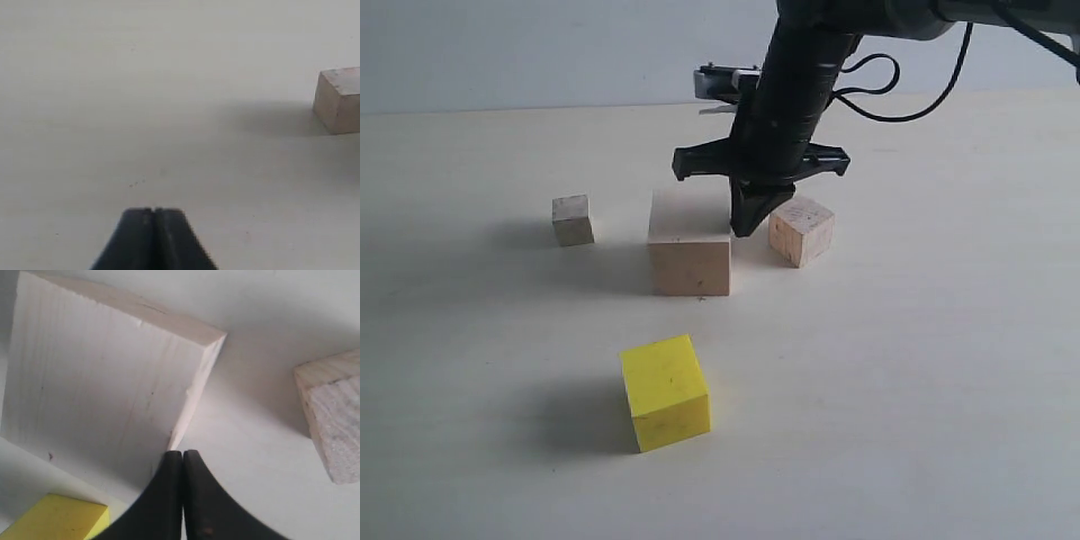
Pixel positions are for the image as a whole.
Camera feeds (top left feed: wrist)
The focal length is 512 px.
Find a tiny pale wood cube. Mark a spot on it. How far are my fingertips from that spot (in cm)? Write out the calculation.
Where the fingertips would meet: at (159, 247), depth ≈ 12.0 cm
Tiny pale wood cube: at (350, 99), depth ≈ 40.9 cm
Ahead = object depth - fingertip depth = 40.9 - 12.0 = 28.9 cm
Right of the fingertips ≈ 15.5 cm
Down from the fingertips ≈ -4.0 cm
Straight-line distance = √(ahead² + right² + down²) = √(28.9² + 15.5² + (-4.0)²) = 33.0 cm
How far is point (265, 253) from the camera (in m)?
0.33
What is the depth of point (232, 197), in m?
0.37
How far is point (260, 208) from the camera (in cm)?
36.1
